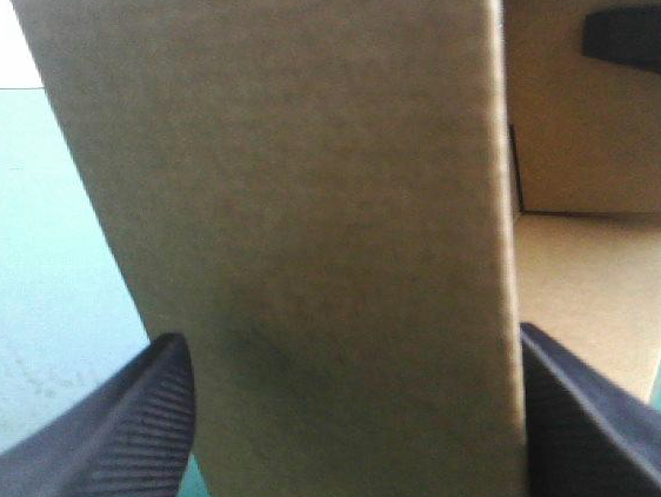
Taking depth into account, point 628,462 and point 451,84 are 5.1 centimetres apart.
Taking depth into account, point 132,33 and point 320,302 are 5.7 centimetres apart.
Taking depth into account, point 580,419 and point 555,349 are 2.0 centimetres apart.
